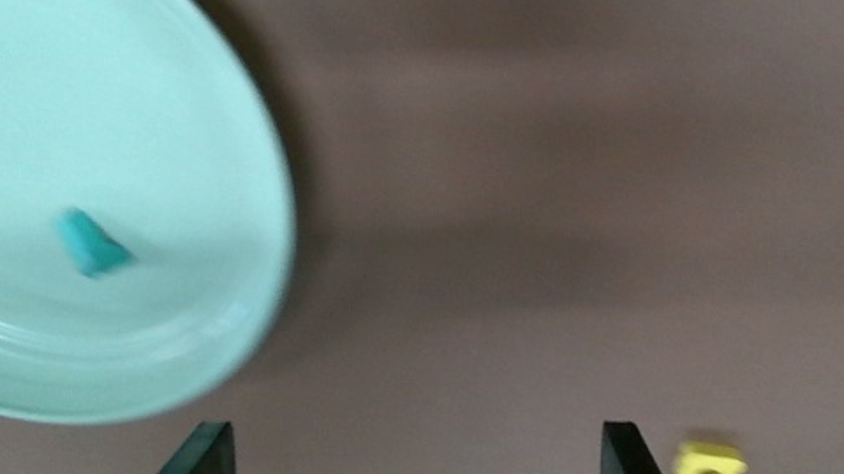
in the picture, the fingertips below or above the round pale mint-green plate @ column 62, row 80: below
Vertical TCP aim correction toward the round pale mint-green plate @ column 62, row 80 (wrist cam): up
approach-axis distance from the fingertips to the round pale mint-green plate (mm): 71
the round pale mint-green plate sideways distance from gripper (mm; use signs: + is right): -124
